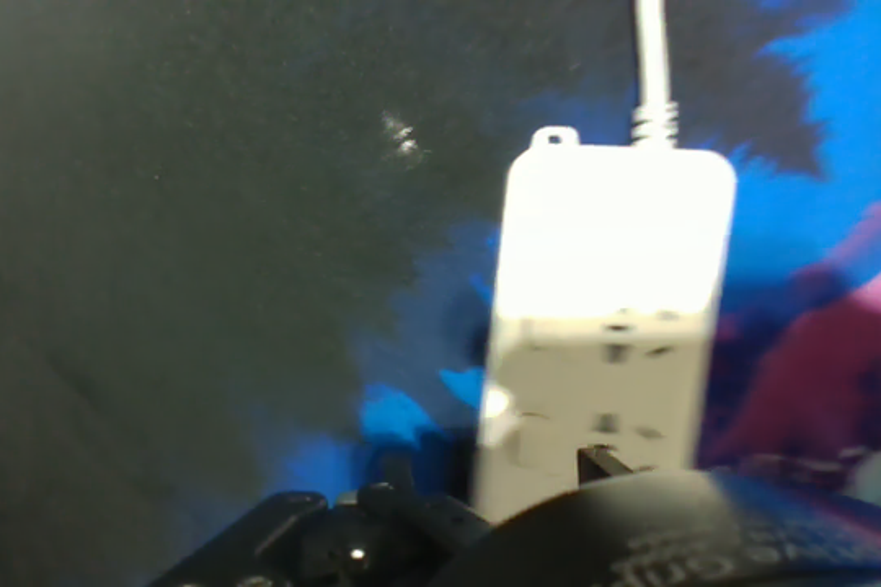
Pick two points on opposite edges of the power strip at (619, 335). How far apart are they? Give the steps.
Real size ≈ 8.0 cm
Endpoints: (492, 319), (711, 348)
Apparent size = √((711 − 492)² + (348 − 319)²) = 221 px
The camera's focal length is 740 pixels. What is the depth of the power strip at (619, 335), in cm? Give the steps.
Depth = focal length × real size / apparent size = 740 × 8.0 / 221 = 26.8 cm
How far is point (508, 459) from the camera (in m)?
0.277
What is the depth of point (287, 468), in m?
0.301
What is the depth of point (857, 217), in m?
0.268
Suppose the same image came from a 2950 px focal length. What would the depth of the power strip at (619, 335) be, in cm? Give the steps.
Depth = focal length × real size / apparent size = 2950 × 8.0 / 221 = 106.8 cm
